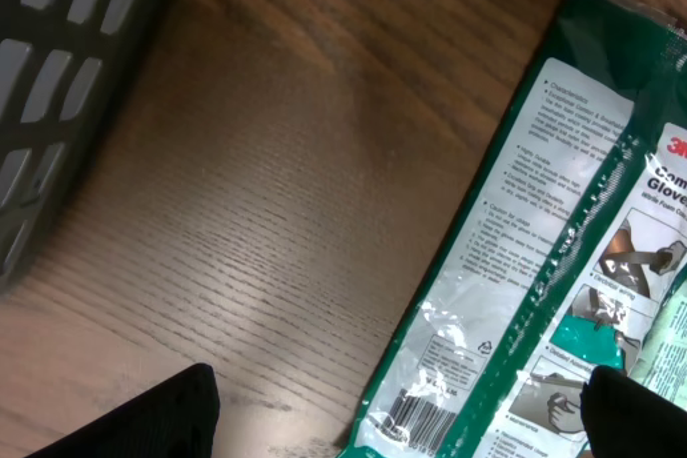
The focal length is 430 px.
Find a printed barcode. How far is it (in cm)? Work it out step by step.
Location: (418, 422)
Edge pixels: (389, 410), (443, 435)
Size in pixels = sqrt((443 - 389)^2 + (435 - 410)^2) = 60 px
Physical size ≈ 3.6 cm
Depth = focal length * physical size / size in pixels = 430 * 3.6 / 60 = 25.8 cm
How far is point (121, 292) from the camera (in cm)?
23.2
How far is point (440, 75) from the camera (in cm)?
22.2
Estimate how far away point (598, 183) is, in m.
0.23
